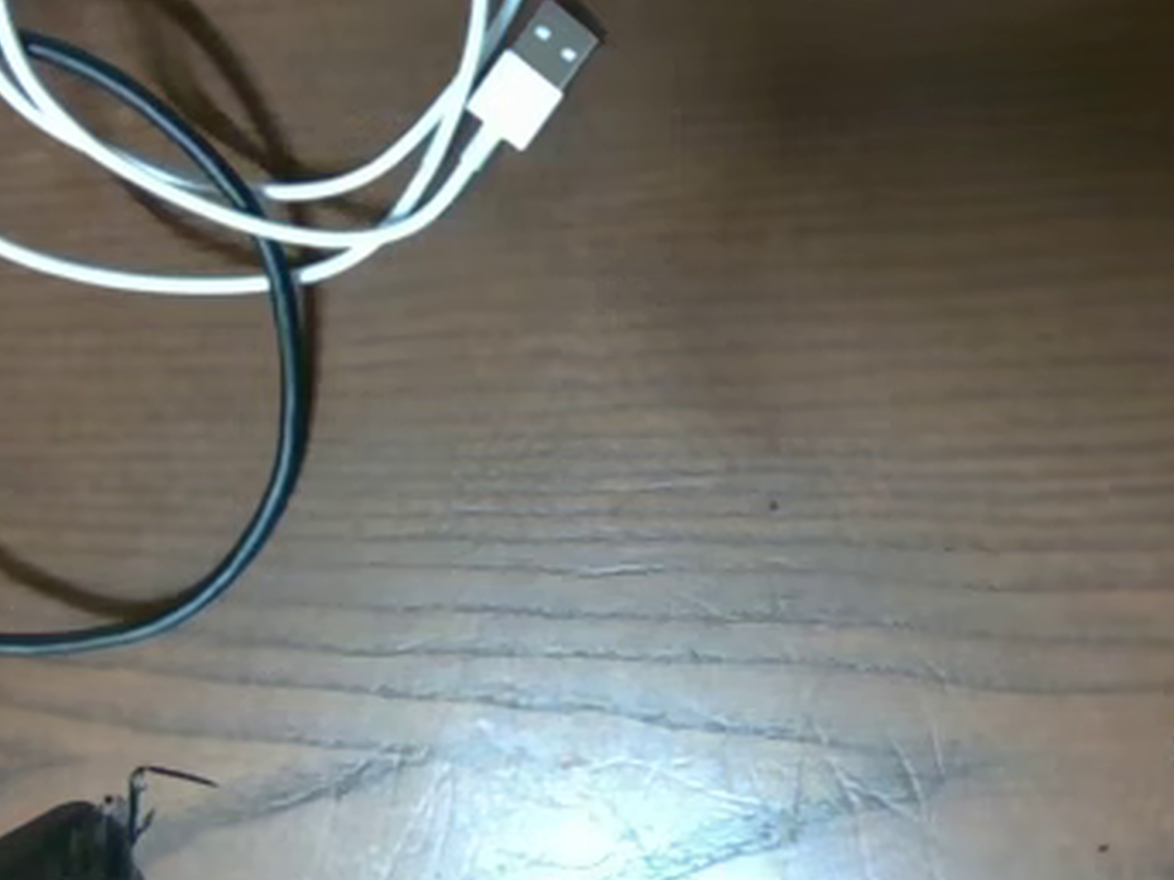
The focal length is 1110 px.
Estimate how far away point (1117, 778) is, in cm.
21.4
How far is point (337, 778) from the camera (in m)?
0.233
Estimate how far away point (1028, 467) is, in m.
0.211
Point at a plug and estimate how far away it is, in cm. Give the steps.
Location: (515, 101)
Opposite edges: (491, 132), (577, 17)
Apparent span = √((577 − 491)² + (132 − 17)²) = 144 px
Real span ≈ 2.7 cm
Distance from the camera = focal length × real span / apparent span = 1110 × 2.7 / 144 = 20.8 cm
